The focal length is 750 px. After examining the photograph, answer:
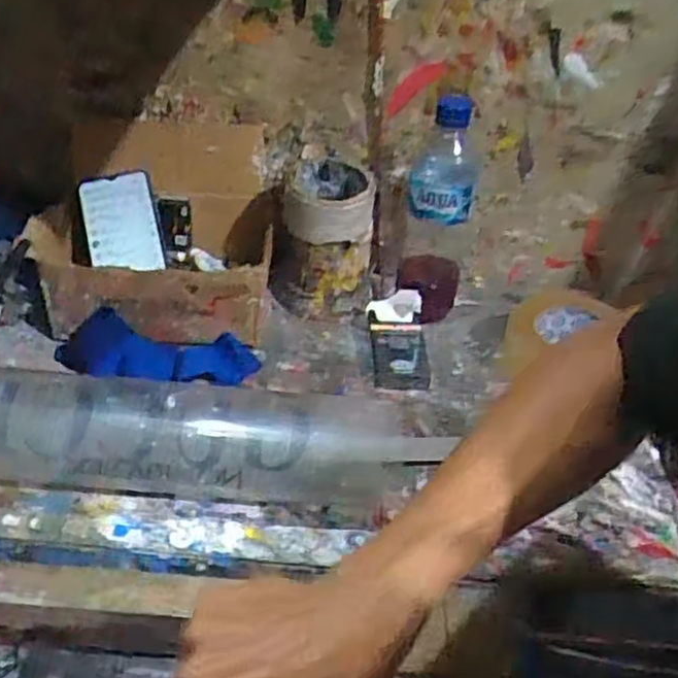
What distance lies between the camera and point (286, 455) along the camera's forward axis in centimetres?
55.6

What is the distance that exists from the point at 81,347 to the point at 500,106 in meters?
0.464

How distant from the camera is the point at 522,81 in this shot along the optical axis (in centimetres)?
73.0

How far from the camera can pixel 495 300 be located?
0.832 m

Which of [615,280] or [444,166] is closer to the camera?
[444,166]

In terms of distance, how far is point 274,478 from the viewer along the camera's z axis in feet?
1.818

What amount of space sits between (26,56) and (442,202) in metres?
0.412

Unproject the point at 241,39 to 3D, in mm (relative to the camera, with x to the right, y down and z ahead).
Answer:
(-92, -281, 715)

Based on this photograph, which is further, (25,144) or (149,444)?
(25,144)

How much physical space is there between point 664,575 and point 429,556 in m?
0.275

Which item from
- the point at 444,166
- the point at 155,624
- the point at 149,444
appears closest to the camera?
the point at 155,624

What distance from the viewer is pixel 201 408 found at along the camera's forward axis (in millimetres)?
567

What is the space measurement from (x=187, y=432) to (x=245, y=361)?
0.166 meters

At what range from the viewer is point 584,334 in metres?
0.461

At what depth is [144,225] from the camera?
74.2cm

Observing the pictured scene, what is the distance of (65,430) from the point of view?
1.775 feet

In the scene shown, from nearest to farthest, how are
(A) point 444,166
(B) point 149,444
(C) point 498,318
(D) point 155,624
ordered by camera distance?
(D) point 155,624
(B) point 149,444
(A) point 444,166
(C) point 498,318

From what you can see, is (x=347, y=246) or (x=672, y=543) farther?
(x=347, y=246)

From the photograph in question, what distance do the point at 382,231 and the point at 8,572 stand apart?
20.51 inches

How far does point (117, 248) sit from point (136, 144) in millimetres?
114

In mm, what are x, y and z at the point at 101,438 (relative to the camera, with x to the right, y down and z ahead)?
(-173, 72, 538)

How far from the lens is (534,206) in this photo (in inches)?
31.91

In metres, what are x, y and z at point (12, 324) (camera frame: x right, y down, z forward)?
(-0.315, -0.014, 0.716)
